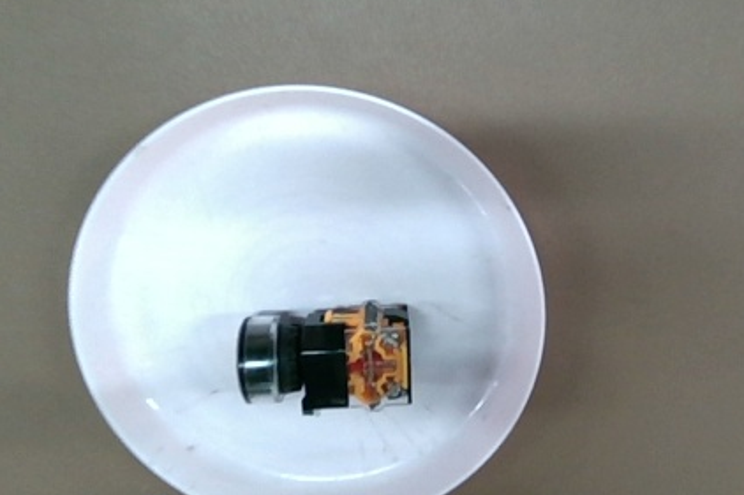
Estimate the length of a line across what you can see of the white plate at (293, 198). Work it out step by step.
Physical span ≈ 18.4 cm
Opposite edges: (69, 308), (543, 308)
Span in the image = 543 - 69 = 474 px
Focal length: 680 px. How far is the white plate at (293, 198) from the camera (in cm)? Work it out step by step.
Depth = focal length * physical span / span in the image = 680 * 18.4 / 474 = 26.4 cm
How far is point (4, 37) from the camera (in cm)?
25.2
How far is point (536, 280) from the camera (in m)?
0.262
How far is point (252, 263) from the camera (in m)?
0.277
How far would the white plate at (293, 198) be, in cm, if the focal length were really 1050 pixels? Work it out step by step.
Depth = focal length * physical span / span in the image = 1050 * 18.4 / 474 = 40.8 cm
